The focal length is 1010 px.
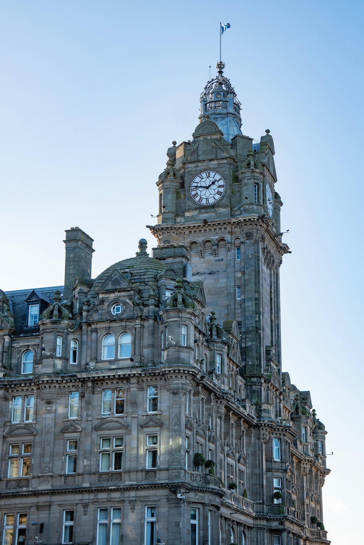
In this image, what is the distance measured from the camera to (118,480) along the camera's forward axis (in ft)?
255

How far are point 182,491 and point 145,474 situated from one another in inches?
128

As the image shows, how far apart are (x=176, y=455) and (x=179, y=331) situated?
9730 mm

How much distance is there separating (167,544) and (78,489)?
8.46m

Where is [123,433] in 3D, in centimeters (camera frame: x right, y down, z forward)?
(-457, 1270, 7906)

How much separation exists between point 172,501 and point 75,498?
26.6ft

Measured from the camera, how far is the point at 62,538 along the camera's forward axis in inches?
3066

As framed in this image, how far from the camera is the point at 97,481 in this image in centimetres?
7838

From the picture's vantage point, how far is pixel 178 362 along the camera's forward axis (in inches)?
3100

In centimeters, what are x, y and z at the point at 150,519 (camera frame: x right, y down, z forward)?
(-238, 1873, 7600)

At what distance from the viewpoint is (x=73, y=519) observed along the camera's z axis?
256ft

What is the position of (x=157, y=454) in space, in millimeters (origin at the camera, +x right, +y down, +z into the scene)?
(-1930, 14101, 77812)

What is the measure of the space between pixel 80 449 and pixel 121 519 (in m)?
6.56

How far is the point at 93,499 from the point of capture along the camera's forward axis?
77.8 metres

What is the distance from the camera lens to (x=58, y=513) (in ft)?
257

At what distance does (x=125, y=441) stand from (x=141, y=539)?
7.60 m

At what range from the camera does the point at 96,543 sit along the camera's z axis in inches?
3024

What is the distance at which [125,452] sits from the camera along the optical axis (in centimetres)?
7831
